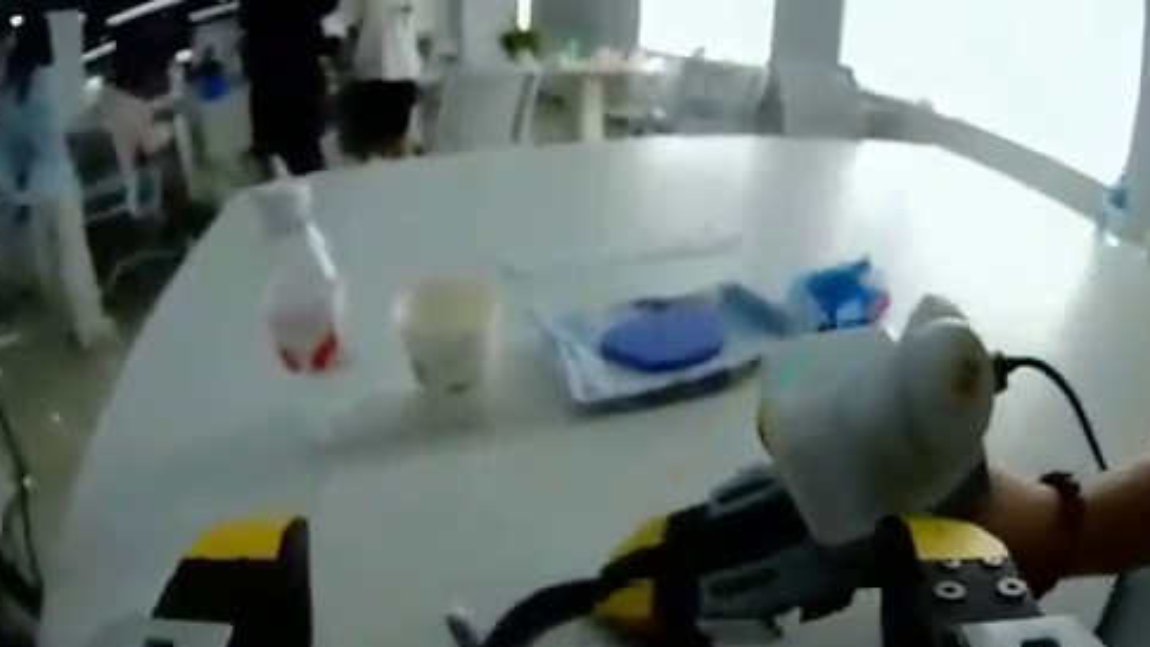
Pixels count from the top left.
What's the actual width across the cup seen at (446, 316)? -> My estimate is 5.8 centimetres.
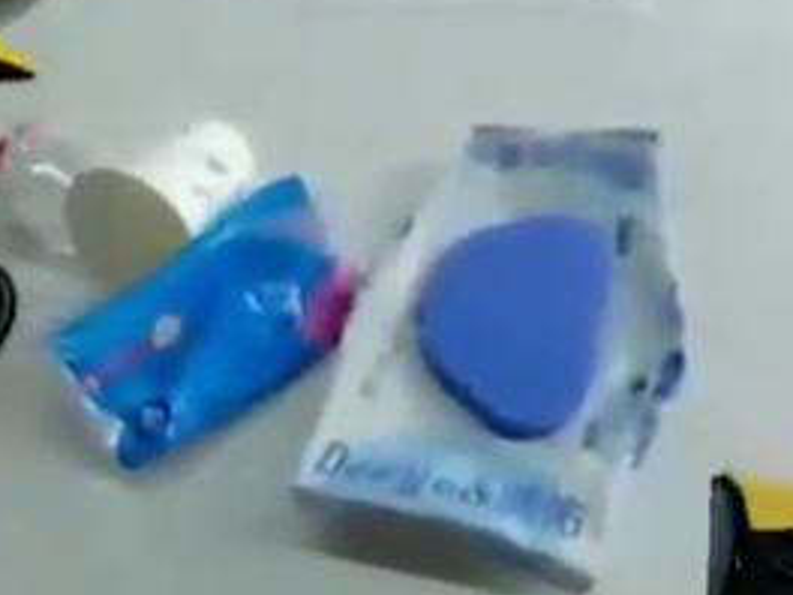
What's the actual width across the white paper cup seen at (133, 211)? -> My estimate is 3.9 centimetres.
